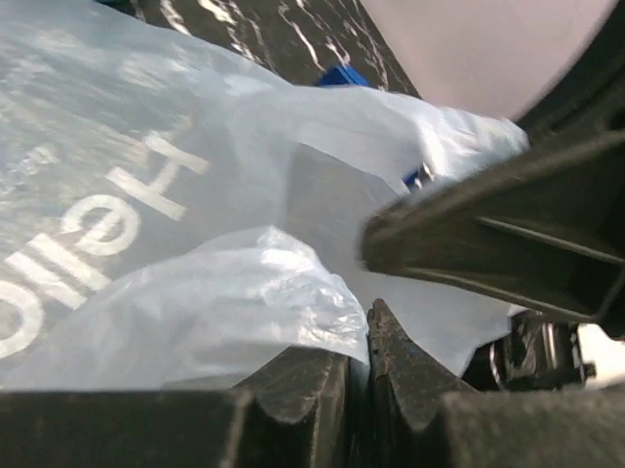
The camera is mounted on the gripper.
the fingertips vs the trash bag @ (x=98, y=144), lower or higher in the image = lower
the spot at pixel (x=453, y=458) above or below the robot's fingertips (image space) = below
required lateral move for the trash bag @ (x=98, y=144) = left
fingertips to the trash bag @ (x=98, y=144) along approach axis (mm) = 169
